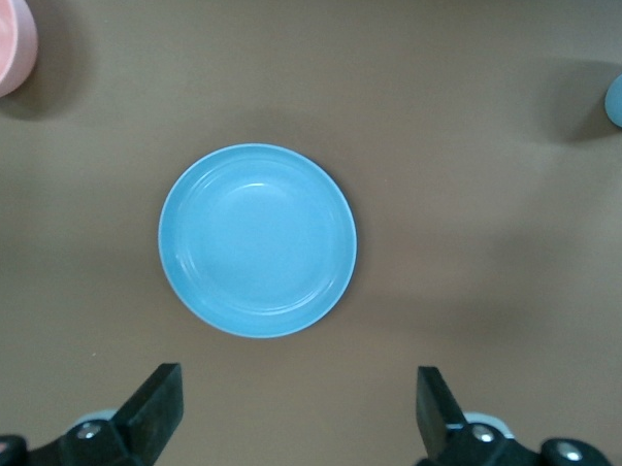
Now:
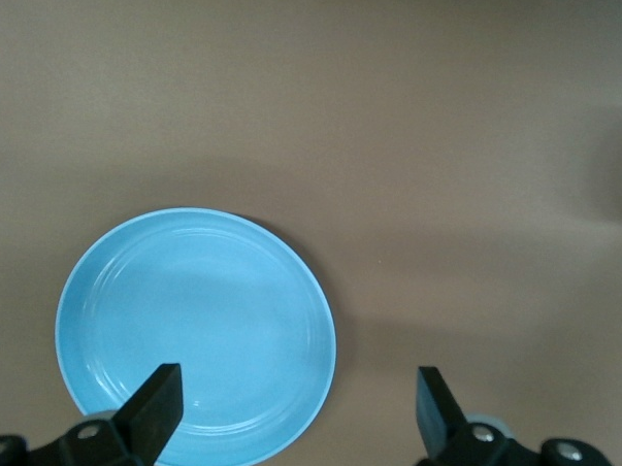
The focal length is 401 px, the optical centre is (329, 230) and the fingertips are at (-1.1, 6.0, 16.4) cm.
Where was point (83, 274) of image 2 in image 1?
[176, 194]
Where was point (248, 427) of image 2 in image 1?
[290, 307]
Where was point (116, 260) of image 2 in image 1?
[199, 183]
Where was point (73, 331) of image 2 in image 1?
[169, 234]
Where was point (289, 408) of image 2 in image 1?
[321, 293]
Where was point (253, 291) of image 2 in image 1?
[295, 206]
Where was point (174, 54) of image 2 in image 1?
[231, 34]
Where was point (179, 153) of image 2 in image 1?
[239, 106]
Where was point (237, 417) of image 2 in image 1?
[282, 300]
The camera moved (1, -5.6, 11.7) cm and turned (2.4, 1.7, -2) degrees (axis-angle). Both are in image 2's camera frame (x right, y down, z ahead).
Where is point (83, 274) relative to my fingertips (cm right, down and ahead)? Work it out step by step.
Match in image 1: (176, 194)
Lens distortion: small
Without the rotation = (176, 194) rotated by (-2.4, -1.7, 2) degrees = (164, 205)
Disparity in x = 164 - 83 = 81 px
Pixels from centre = 164 - 329 = -165 px
Depth = (focal length × move right - pixels from centre × move ahead) / disparity = (401 × 1 - (-165) × 11.7) / 81 = (401 - (-1930.5)) / 81 = 2331.5 / 81 = 28.8 cm
Right of the camera ≈ -17.9 cm
Down from the camera ≈ 3.2 cm
Offset = (right, down, depth) - fingertips = (-17.9, 3.2, 28.8) - (-1.1, 6.0, 16.4) = (-16.8, -2.8, 12.4) cm
Would closing now pinch that exact spot? no
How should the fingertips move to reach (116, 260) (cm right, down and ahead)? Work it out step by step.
Match in image 1: (199, 183)
Lens distortion: small
Without the rotation = (199, 183) rotated by (-2.4, -1.7, 2) degrees = (188, 195)
Disparity in x = 188 - 116 = 72 px
Pixels from centre = 188 - 329 = -141 px
Depth = (focal length × move right - pixels from centre × move ahead) / disparity = (401 × 1 - (-141) × 11.7) / 72 = (401 - (-1649.7)) / 72 = 2050.7 / 72 = 28.5 cm
Right of the camera ≈ -15.3 cm
Down from the camera ≈ 2.1 cm
Offset = (right, down, depth) - fingertips = (-15.3, 2.1, 28.5) - (-1.1, 6.0, 16.4) = (-14.2, -3.9, 12.1) cm
Would closing now pinch that exact spot? no
